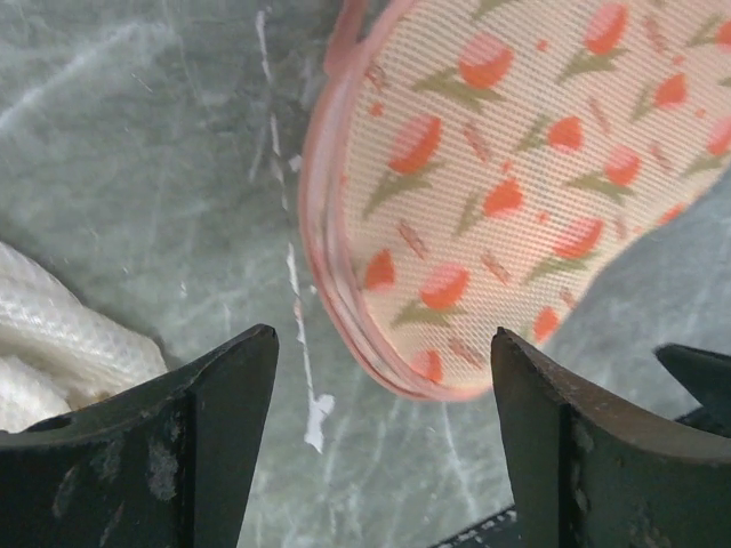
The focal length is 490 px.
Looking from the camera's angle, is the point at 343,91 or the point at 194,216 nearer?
the point at 343,91

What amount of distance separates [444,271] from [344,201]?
0.217 ft

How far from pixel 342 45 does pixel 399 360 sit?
0.466 ft

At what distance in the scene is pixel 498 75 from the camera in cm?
20.9

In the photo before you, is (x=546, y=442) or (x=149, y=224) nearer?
(x=546, y=442)

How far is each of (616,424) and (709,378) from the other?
24.5 centimetres

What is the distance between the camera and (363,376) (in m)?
0.27

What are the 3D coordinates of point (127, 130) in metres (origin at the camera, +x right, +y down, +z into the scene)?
(-0.091, -0.055, 0.197)

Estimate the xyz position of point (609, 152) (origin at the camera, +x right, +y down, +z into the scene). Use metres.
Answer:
(0.126, -0.063, 0.245)

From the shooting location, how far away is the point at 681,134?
264 mm

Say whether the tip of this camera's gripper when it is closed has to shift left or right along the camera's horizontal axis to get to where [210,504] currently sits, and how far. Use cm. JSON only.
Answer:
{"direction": "left", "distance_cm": 3.7}

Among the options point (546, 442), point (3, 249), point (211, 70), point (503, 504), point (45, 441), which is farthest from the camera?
point (503, 504)

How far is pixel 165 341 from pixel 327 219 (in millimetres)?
93

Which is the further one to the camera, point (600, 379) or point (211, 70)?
point (600, 379)

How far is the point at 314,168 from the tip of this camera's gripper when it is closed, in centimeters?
7.3

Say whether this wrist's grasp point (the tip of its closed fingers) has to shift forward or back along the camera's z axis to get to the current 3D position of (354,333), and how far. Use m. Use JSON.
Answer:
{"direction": "forward", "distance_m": 0.058}

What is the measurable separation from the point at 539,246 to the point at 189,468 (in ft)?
0.68

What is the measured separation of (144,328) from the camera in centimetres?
21.6

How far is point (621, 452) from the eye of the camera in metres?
0.06

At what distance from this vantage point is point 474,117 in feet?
0.69

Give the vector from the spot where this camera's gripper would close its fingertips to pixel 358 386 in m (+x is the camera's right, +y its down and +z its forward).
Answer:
(-0.009, 0.043, 0.119)

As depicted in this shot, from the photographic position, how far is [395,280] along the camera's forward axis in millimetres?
212

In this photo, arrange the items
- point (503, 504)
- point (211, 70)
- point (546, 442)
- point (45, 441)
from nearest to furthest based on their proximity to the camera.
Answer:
1. point (45, 441)
2. point (546, 442)
3. point (211, 70)
4. point (503, 504)

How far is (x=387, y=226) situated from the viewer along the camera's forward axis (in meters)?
0.20

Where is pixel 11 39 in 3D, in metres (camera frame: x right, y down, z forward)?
(-0.120, -0.080, 0.177)

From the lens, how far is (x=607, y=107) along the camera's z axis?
24.1cm

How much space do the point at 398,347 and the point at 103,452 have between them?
155mm
